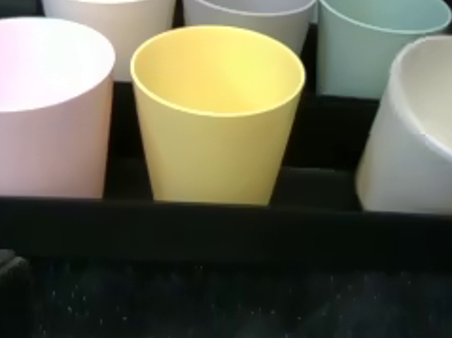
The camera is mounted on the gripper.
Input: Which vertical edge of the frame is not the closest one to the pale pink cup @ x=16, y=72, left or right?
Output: right
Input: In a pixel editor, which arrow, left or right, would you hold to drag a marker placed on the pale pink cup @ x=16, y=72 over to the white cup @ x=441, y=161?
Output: right
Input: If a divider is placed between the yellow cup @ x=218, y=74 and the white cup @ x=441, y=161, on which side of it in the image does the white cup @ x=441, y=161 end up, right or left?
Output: right
